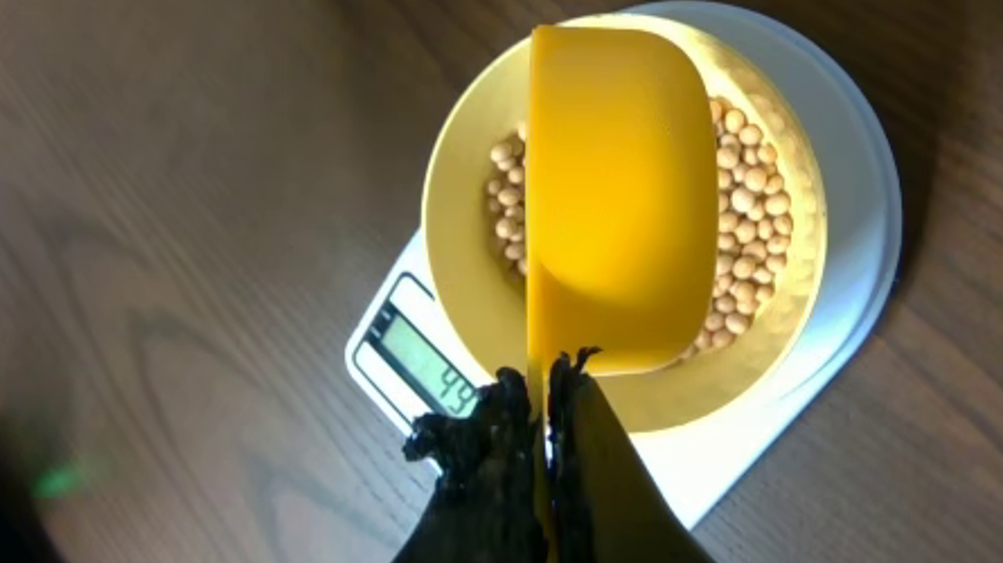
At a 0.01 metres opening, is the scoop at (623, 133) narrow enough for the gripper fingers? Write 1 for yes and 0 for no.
0
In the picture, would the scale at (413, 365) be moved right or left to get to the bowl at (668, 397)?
right
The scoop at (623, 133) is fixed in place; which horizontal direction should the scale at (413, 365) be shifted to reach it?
right
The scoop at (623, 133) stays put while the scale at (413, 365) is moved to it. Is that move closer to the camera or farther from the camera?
closer
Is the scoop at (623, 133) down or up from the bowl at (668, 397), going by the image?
up
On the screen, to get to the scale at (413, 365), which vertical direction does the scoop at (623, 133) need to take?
down
